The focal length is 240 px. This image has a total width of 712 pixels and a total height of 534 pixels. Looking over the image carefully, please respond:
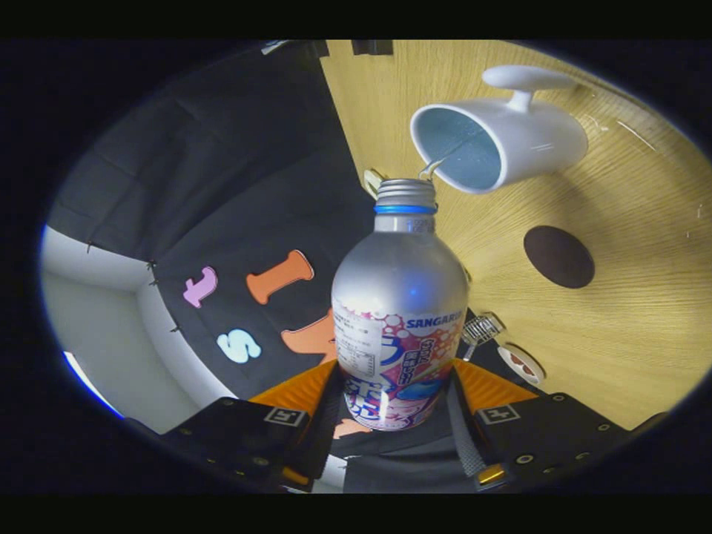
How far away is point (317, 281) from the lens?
2.607ft

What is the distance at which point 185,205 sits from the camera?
0.751 m

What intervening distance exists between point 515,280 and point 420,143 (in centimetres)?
24.7

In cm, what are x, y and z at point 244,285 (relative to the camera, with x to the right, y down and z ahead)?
(-41.0, 7.4, 82.0)

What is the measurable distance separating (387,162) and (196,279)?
0.882 metres

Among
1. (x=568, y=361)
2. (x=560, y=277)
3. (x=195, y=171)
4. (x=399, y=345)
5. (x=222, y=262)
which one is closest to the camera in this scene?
(x=399, y=345)

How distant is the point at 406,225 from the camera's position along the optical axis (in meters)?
0.098

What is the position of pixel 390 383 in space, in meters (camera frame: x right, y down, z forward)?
(0.015, 0.061, 0.099)

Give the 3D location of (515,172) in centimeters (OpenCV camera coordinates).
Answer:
(7.4, -5.4, 8.9)

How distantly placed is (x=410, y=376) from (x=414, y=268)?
0.183 feet

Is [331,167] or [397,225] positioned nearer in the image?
[397,225]

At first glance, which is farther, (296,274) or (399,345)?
(296,274)

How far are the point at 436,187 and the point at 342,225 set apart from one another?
51.1 centimetres

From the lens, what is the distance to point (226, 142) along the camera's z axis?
2.083 ft

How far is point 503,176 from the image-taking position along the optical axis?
0.091 meters

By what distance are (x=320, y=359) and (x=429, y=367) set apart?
0.762 m

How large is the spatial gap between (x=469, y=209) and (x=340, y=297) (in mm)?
246

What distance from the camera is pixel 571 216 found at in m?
0.125

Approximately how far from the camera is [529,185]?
15.1 cm

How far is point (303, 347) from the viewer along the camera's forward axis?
0.784m

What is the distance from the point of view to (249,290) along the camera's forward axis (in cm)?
81.7

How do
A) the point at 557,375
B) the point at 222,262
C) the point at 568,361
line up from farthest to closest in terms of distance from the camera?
the point at 222,262 > the point at 557,375 > the point at 568,361

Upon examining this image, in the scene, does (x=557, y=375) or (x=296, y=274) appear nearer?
(x=557, y=375)
